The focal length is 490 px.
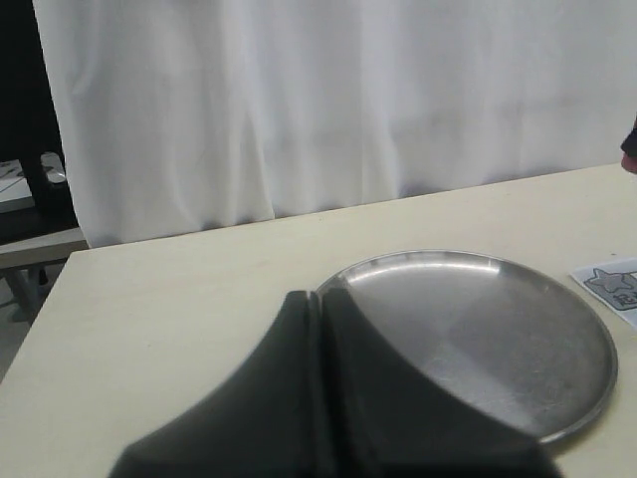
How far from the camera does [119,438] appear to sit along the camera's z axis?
36.5cm

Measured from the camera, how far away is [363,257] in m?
0.580

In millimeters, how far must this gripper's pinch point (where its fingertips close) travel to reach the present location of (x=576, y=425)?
289

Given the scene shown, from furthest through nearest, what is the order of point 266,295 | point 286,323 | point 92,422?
1. point 266,295
2. point 92,422
3. point 286,323

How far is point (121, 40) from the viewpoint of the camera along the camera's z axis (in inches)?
22.28

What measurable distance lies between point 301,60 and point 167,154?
0.208 metres

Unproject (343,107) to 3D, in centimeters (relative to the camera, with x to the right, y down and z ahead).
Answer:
(3.6, -14.6, 65.3)

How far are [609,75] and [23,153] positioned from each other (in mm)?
876

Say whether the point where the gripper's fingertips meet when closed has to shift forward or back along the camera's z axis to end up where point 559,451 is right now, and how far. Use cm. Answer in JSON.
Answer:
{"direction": "forward", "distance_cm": 20.6}

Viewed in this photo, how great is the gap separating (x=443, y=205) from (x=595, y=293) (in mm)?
248

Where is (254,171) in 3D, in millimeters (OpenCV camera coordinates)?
(-84, -61, 658)

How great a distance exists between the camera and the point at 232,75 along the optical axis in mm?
593

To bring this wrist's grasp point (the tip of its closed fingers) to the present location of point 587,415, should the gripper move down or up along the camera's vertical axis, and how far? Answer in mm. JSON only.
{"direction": "down", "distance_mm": 102}

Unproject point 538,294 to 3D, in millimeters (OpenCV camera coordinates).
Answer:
(211, 73, 468)

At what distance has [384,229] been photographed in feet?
2.097

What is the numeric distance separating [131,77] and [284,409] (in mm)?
592

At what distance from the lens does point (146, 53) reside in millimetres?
574

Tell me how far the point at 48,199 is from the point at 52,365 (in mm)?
501

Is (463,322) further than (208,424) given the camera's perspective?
Yes

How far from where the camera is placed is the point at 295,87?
2.068ft

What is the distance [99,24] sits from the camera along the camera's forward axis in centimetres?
55.6

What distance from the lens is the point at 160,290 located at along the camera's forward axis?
553 millimetres

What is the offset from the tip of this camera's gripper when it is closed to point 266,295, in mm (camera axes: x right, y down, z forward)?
(-55, 52, 403)

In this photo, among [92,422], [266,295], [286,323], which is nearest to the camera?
[286,323]

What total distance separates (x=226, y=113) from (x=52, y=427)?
15.11 inches

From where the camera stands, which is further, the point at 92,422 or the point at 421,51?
the point at 421,51
